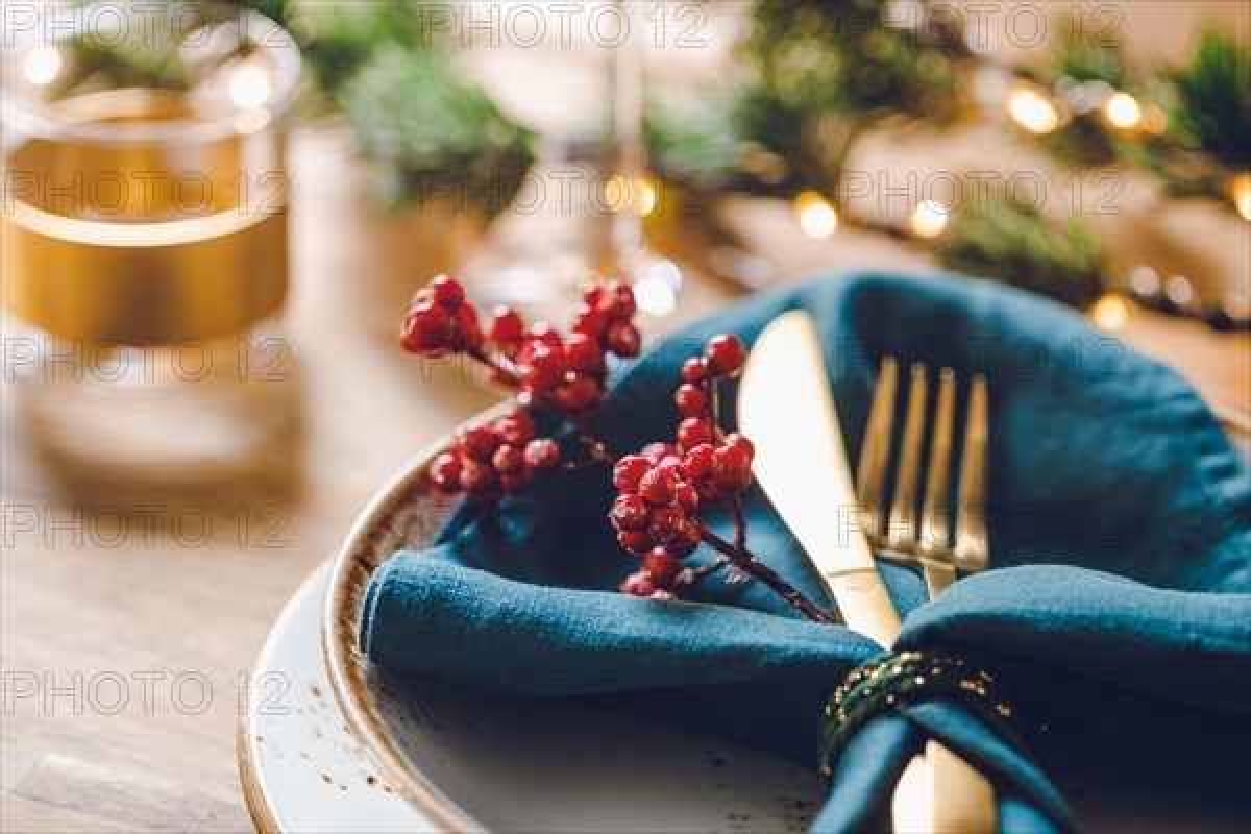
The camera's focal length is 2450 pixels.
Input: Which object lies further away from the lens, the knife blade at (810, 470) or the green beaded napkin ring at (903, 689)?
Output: the knife blade
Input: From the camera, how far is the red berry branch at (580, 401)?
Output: about 0.674 metres
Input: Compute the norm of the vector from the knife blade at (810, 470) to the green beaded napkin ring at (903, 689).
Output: about 0.101 metres
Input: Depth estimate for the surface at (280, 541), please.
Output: about 0.773 metres
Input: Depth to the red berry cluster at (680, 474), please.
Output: about 0.615 metres
